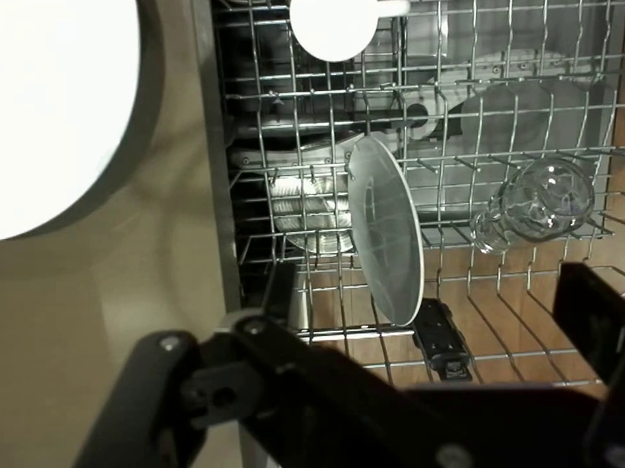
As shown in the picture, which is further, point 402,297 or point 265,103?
point 265,103

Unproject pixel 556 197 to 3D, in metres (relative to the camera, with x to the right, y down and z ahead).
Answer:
(0.231, -0.035, 0.438)

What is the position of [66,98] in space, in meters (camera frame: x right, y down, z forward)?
(-0.108, -0.060, 0.218)

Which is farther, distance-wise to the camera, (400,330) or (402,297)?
(400,330)

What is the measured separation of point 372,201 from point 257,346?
0.427 meters

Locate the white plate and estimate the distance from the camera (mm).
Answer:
[384,228], 506 mm

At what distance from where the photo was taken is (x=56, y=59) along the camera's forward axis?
0.215 m

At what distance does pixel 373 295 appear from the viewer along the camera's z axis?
56.0 cm

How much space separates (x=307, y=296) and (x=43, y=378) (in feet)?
1.235

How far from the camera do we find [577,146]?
22.22 inches

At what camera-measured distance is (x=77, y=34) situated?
212 mm

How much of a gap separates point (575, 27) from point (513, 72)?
0.086 metres

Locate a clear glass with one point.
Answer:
(549, 198)

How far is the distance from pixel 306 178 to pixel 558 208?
288 millimetres

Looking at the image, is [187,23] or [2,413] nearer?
[187,23]

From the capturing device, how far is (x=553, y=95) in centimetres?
55.1

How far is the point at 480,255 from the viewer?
0.638 meters

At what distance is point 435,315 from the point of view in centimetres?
59.2

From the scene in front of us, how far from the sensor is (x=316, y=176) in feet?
1.946
